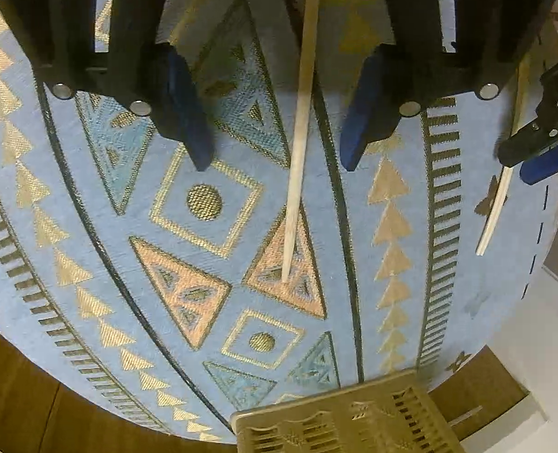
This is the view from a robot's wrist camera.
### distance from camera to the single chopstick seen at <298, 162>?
Roughly 13.5 cm

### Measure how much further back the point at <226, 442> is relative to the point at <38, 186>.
Roughly 12.5 cm

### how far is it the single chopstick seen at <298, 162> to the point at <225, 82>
Roughly 5.2 cm

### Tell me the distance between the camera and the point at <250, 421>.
Roughly 20.4 cm

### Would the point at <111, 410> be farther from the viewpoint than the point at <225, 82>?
Yes

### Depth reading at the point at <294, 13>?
Roughly 10.6 cm

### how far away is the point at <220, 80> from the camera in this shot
Roughly 11.5 cm

